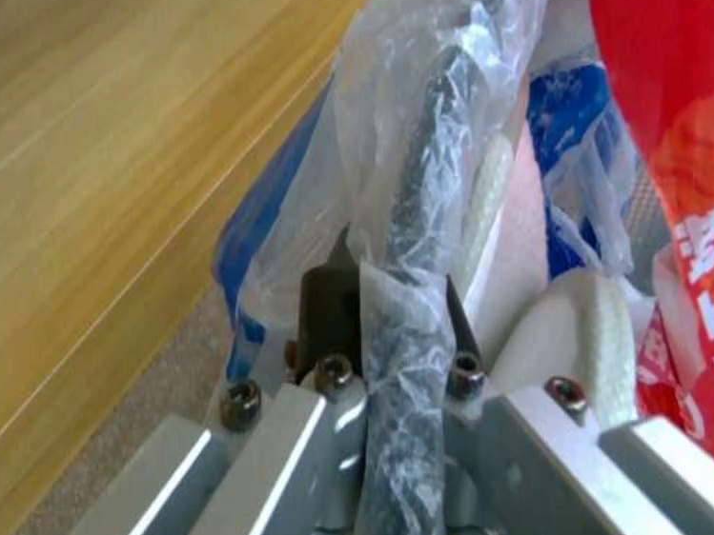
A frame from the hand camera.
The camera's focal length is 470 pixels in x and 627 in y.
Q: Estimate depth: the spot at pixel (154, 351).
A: 363 mm
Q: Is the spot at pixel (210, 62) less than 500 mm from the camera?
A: yes
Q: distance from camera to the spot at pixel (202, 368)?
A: 371 mm
